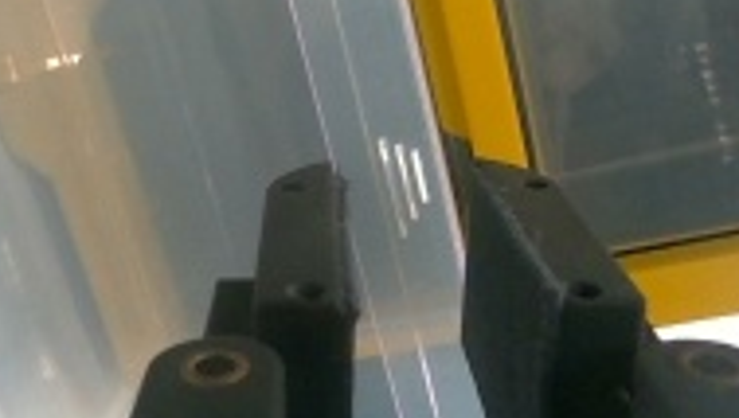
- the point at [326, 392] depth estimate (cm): 8
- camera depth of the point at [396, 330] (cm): 10
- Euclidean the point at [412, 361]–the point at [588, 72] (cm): 12
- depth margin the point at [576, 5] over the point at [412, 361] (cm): 9
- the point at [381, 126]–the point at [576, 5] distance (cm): 11
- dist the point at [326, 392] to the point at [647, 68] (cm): 14
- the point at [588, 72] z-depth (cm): 20
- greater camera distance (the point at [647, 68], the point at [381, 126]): point at [647, 68]
